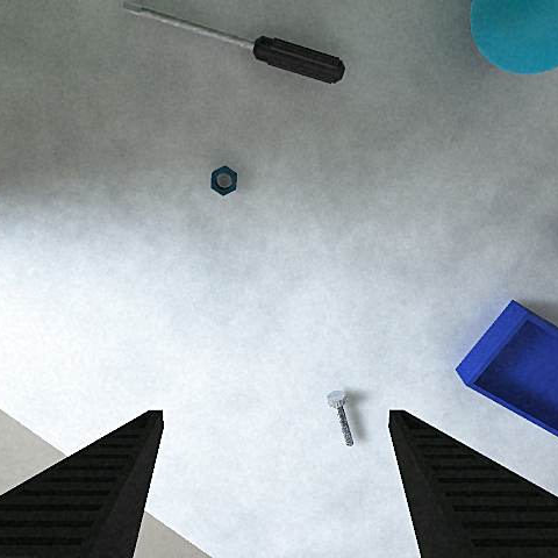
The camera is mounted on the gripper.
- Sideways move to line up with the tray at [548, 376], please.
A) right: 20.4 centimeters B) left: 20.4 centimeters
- A
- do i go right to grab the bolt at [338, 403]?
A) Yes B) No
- A
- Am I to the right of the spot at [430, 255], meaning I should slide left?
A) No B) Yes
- A
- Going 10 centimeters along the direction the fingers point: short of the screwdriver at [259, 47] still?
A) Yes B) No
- A
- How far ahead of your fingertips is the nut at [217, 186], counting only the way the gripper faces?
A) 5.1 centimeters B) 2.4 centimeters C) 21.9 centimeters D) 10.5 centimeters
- C
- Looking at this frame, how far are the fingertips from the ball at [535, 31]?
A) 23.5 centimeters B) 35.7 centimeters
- A
